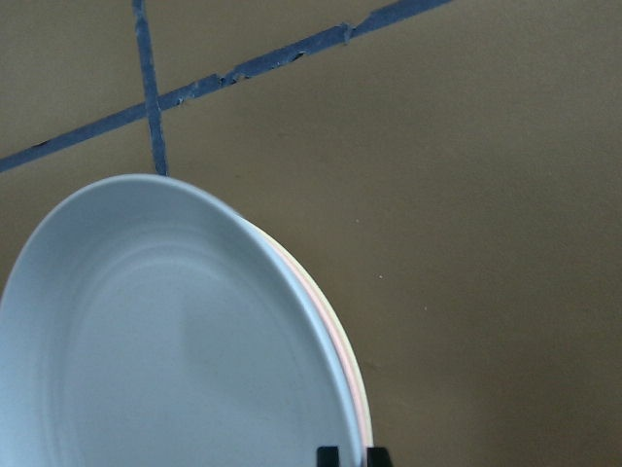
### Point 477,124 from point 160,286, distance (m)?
0.169 m

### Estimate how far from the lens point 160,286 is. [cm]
22.1 cm

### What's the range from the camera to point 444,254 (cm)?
21.0 cm

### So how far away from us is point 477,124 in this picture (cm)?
20.7 cm

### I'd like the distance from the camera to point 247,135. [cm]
25.2 cm

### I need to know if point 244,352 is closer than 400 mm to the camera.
Yes

